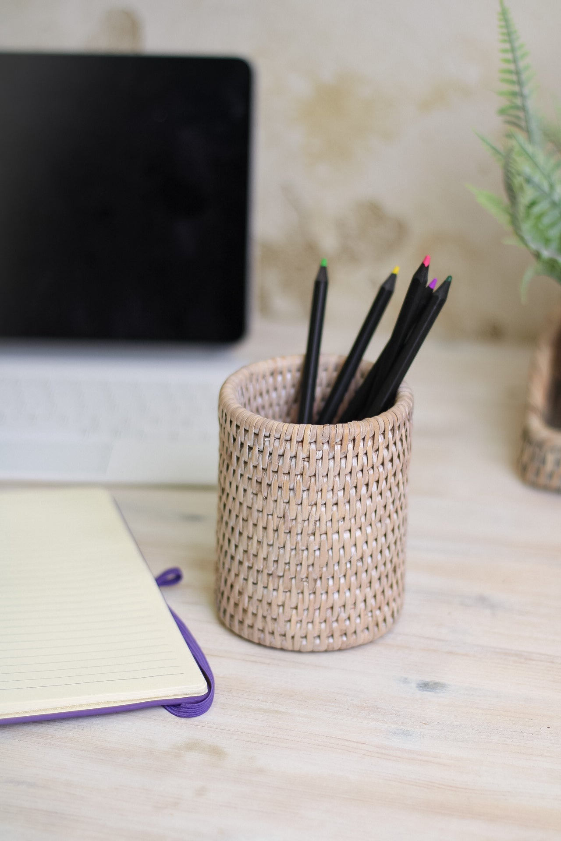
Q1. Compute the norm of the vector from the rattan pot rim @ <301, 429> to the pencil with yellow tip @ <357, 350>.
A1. Looks like 81 millimeters.

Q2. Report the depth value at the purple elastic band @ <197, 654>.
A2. 494 millimeters from the camera.

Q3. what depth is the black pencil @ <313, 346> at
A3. Roughly 540 millimeters from the viewpoint.

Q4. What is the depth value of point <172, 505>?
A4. Point <172, 505> sits about 623 millimeters away.

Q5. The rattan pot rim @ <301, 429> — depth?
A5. Close to 472 millimeters.

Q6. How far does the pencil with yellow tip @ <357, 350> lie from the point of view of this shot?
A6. Around 539 millimeters.

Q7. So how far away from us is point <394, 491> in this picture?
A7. I'd estimate 499 millimeters.

